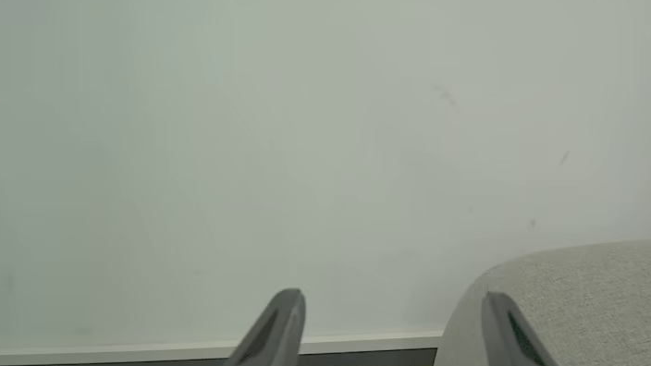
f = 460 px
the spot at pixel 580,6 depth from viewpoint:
50.2 centimeters
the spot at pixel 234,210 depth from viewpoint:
62.7 centimeters
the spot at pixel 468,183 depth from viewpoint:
58.3 centimeters
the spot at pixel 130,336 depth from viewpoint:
71.2 centimeters
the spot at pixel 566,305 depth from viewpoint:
27.2 centimeters
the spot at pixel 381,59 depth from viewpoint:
54.6 centimeters
